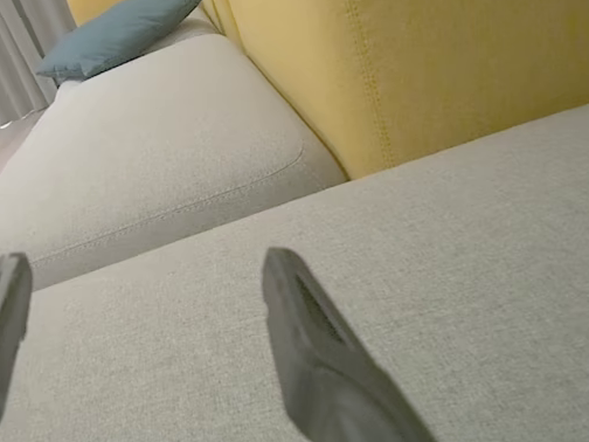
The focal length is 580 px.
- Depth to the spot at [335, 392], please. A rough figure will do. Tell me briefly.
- Close to 0.08m.
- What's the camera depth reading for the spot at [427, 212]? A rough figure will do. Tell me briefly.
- Its depth is about 0.41m.
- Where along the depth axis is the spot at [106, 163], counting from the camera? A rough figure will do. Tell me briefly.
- The depth is 0.77m.
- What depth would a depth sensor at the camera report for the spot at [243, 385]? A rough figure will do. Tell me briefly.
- Approximately 0.30m.
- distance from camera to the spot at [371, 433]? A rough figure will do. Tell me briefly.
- The depth is 0.08m.
